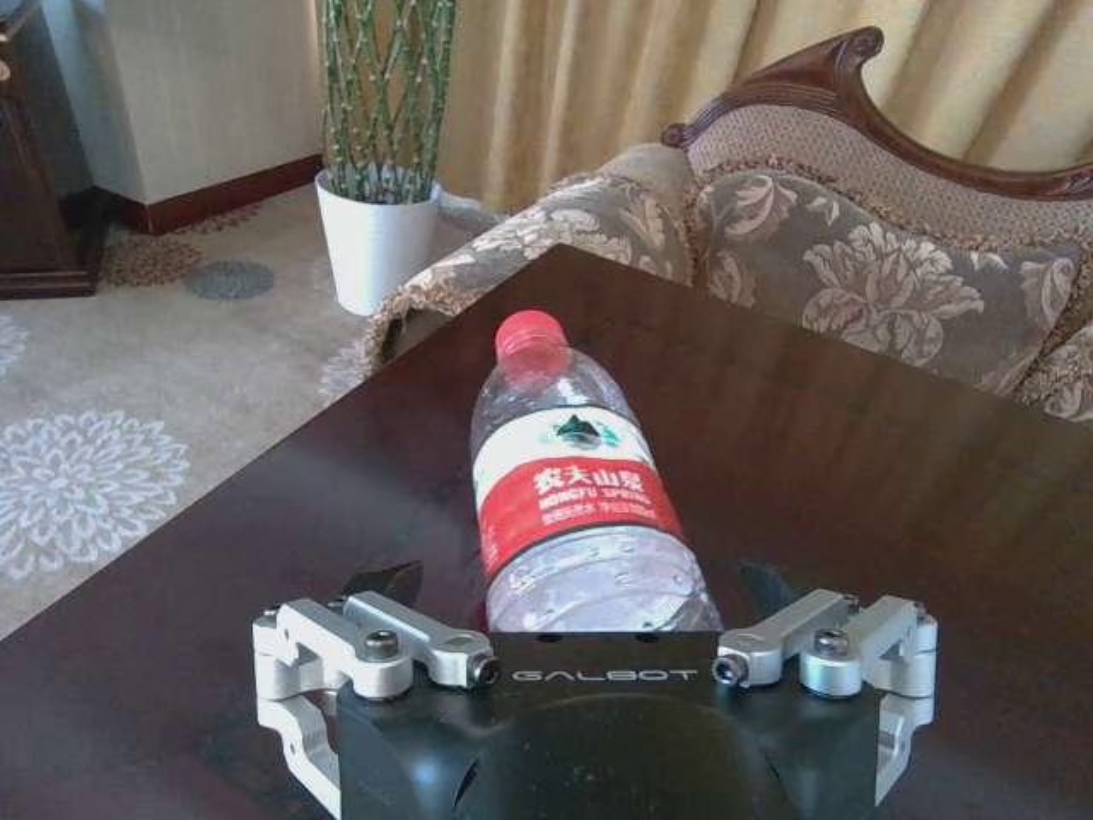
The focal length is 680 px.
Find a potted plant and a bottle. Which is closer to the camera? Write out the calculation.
Potted plant: at (385, 46), depth ≈ 168.9 cm
Bottle: at (586, 554), depth ≈ 18.7 cm
Comparison: 18.7 < 168.9
Answer: bottle
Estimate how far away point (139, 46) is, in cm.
184.5
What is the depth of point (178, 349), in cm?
166.1
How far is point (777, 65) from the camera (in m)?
1.38
